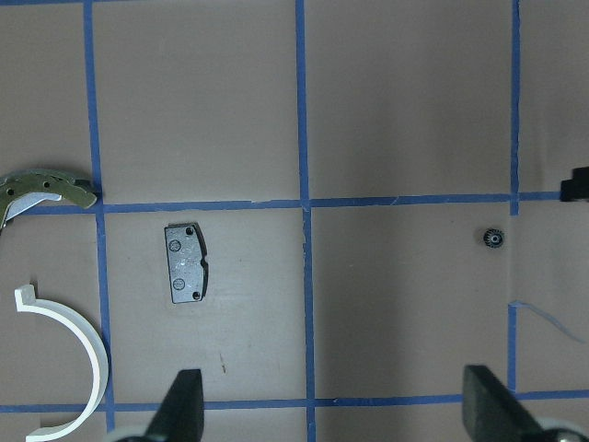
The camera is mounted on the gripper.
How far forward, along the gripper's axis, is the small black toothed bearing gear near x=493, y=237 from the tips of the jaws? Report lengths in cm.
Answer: 33.6 centimeters
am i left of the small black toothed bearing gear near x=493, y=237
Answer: yep
